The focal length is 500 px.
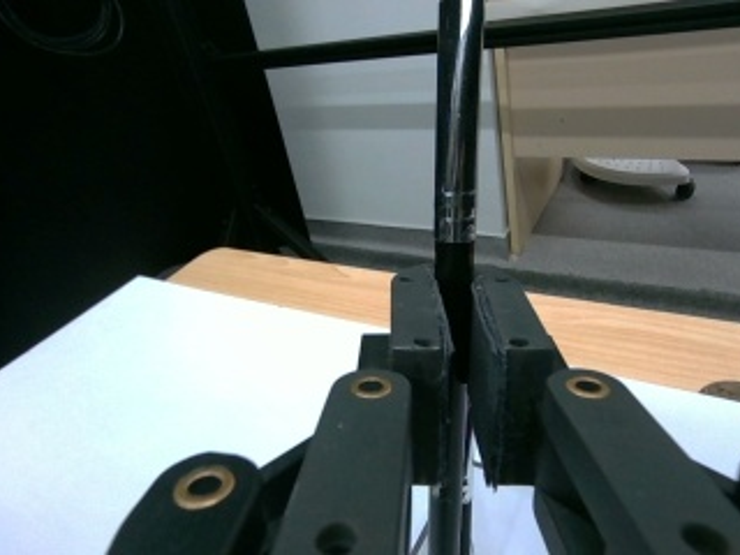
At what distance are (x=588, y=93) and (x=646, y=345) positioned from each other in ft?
3.39

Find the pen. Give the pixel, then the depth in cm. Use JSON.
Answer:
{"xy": [456, 139], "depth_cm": 9.3}

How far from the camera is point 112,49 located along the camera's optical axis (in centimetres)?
127.1

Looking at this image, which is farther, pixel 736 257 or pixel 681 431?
pixel 736 257

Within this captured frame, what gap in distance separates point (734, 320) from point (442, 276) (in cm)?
130.8

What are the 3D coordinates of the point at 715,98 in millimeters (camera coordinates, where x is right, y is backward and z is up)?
(767, -1051, 398)

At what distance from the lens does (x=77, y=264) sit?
50.03 inches

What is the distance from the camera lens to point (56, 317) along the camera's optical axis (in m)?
1.25

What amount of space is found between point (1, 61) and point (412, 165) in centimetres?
99.0

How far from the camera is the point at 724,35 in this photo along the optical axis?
97.9cm

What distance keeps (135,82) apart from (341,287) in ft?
3.73

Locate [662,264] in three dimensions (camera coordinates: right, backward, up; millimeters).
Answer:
(804, -1316, 35)

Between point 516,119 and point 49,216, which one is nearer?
point 49,216

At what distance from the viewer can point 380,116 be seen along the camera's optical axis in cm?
147.2

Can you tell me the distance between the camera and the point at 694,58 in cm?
102.9

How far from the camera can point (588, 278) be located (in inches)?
52.69

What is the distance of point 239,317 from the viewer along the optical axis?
44.7 cm

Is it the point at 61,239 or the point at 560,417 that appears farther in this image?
the point at 61,239
